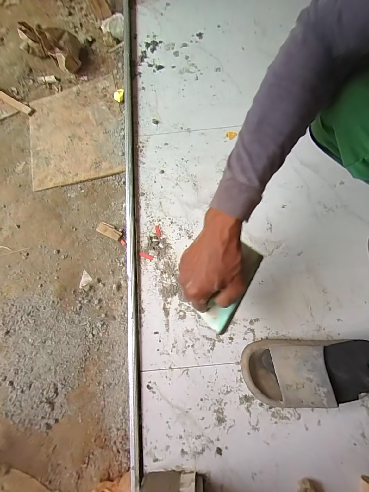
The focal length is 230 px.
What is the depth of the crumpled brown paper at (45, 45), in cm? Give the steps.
Endpoints: (16, 27), (80, 60)
Actual size ~ 23.9 cm
Apparent size = sqrt((80 - 16)**2 + (60 - 27)**2) = 72 px
Distance from the camera = focal length * actual size / apparent size = 230 * 23.9 / 72 = 76.3 cm
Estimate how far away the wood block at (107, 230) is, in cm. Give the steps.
Endpoints: (97, 225), (121, 237)
Actual size ~ 7.4 cm
Apparent size = sqrt((121 - 97)**2 + (237 - 225)**2) = 27 px
Distance from the camera = focal length * actual size / apparent size = 230 * 7.4 / 27 = 63.0 cm
